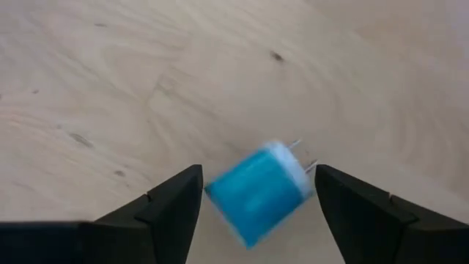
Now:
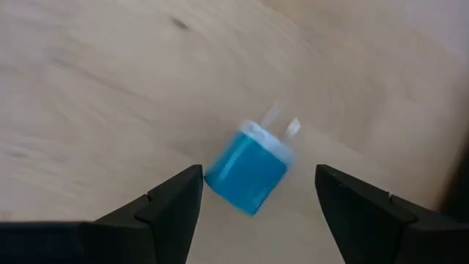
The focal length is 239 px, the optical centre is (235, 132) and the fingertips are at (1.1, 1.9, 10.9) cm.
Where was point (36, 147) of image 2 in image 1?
[133, 166]
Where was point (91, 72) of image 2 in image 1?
[189, 98]
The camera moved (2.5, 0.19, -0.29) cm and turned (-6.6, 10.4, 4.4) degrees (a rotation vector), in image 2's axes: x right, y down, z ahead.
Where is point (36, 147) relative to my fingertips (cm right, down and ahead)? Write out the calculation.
Same point in image 1: (133, 166)
Lens distortion: small
Corrected for the turn = (133, 166) rotated by (6.6, -10.4, -4.4) degrees = (81, 150)
Disparity in x = 81 - 36 = 45 px
Pixels from centre = 81 - 235 = -154 px
Depth = (focal length · move right - pixels from centre · move ahead) / disparity = (239 · 2.5 - (-154) · (-0.29)) / 45 = (597.5 - 44.66) / 45 = 552.84 / 45 = 12.3 cm
Right of the camera ≈ -10.4 cm
Down from the camera ≈ 0.8 cm
From the fingertips = (right, down, depth) - fingertips = (-10.4, 0.8, 12.3) - (1.1, 1.9, 10.9) = (-11.5, -1.1, 1.4) cm
Between the fingers? no
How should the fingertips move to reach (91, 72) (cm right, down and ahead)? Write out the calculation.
Same point in image 1: (189, 98)
Lens distortion: small
Corrected for the turn = (189, 98) rotated by (6.6, -10.4, -4.4) degrees = (136, 72)
Disparity in x = 136 - 91 = 45 px
Pixels from centre = 136 - 235 = -99 px
Depth = (focal length · move right - pixels from centre · move ahead) / disparity = (239 · 2.5 - (-99) · (-0.29)) / 45 = (597.5 - 28.71) / 45 = 568.79 / 45 = 12.6 cm
Right of the camera = (x - centre x) · depth / focal length = (91 - 235) · 12.6 / 239 = -7.6 cm
Down from the camera = (y - centre y) · depth / focal length = (72 - 132) · 12.6 / 239 = -3.2 cm
From the fingertips = (right, down, depth) - fingertips = (-7.6, -3.2, 12.6) - (1.1, 1.9, 10.9) = (-8.7, -5.1, 1.7) cm
Between the fingers? no
